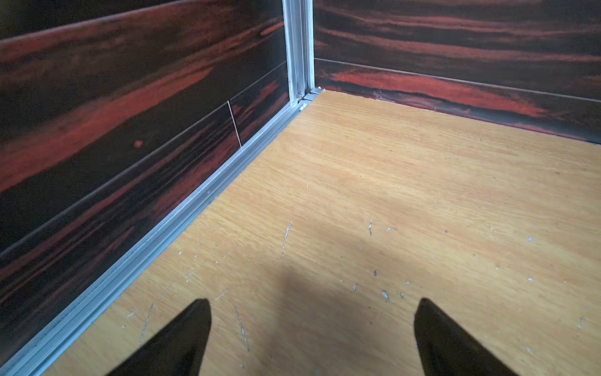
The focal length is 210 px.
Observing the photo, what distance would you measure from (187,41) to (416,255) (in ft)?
1.070

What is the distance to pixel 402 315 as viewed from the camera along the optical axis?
0.540 feet

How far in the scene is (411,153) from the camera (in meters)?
0.291

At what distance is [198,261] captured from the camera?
199 mm

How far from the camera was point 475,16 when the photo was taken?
286mm

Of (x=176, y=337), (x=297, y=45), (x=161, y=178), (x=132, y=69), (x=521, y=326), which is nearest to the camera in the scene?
(x=176, y=337)

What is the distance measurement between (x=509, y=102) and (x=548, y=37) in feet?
0.266

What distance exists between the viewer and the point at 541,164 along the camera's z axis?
0.268m

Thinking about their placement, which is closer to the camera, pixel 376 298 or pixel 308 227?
pixel 376 298

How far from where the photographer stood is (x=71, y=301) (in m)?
0.218

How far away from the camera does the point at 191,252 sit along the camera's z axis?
206 mm

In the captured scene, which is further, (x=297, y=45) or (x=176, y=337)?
(x=297, y=45)

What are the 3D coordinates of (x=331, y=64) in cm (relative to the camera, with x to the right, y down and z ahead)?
(4.3, -23.8, 42.1)

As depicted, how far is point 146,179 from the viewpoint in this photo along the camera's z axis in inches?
9.75

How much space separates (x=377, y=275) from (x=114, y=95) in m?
0.288

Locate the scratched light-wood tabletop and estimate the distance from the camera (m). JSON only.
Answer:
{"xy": [390, 179], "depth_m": 0.261}

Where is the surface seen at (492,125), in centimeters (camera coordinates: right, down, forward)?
(28.0, -9.6, 32.4)

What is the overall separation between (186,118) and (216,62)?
83mm
